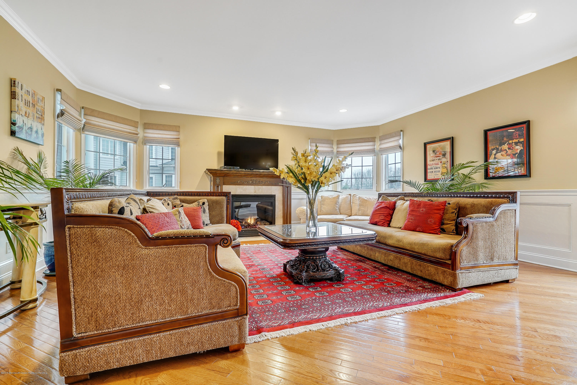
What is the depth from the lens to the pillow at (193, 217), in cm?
361.5
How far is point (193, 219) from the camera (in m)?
3.550
